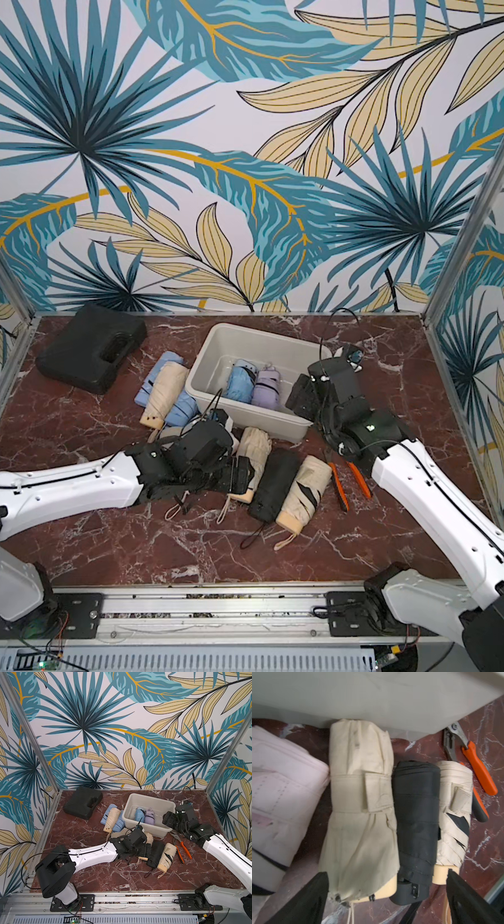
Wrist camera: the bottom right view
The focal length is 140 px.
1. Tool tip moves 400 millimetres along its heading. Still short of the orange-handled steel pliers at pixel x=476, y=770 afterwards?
no
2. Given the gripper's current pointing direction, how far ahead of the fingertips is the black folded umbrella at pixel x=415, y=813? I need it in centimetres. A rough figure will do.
approx. 7 centimetres
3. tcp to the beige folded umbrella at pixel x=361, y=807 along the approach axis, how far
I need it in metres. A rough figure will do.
approx. 0.04 metres
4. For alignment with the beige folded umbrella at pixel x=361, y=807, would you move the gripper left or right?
left
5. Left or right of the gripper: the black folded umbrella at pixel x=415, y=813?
right
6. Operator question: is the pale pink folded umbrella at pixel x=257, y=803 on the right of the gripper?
no
